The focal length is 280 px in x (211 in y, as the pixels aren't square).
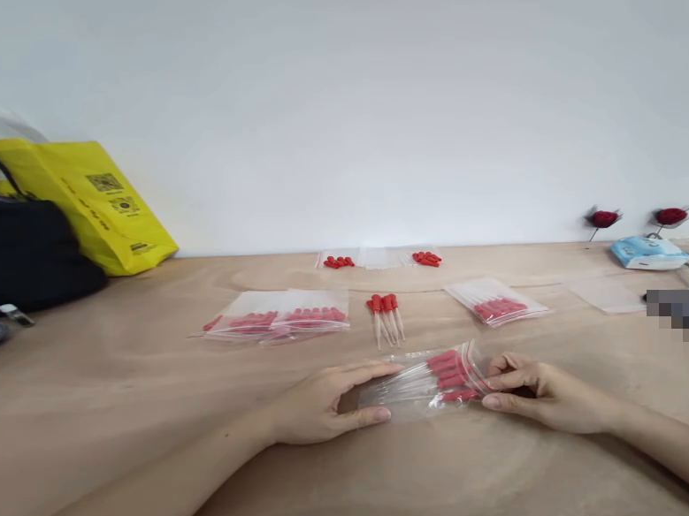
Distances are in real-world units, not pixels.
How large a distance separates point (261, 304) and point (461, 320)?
0.994 feet

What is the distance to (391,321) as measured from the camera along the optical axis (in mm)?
385

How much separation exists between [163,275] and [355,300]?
1.375ft

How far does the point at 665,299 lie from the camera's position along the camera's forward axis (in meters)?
0.33

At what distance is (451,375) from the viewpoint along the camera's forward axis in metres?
0.28

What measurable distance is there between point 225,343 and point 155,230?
0.47 metres

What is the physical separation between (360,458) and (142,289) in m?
0.55

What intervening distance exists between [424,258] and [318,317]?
0.946 feet

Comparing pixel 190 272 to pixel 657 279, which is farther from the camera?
pixel 190 272

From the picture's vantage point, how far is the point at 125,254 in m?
0.65

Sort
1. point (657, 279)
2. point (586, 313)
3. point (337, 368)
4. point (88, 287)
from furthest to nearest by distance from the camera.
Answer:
point (88, 287)
point (657, 279)
point (586, 313)
point (337, 368)

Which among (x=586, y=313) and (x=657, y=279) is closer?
(x=586, y=313)

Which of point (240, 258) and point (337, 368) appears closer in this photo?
point (337, 368)

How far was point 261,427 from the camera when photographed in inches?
9.27

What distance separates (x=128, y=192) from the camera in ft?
2.22

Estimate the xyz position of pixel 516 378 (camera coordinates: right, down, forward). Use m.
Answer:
(0.156, 0.148, 0.219)

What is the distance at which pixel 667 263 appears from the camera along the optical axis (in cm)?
40.0

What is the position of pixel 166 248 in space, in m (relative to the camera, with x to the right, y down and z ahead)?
(-0.378, -0.025, 0.732)

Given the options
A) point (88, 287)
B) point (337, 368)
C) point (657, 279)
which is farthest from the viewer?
point (88, 287)

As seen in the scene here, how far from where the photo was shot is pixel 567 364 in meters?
0.27

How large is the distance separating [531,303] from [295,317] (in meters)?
0.34

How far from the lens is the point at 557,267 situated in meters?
0.49

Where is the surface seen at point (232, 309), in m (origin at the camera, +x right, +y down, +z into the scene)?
(-0.160, 0.103, 0.459)
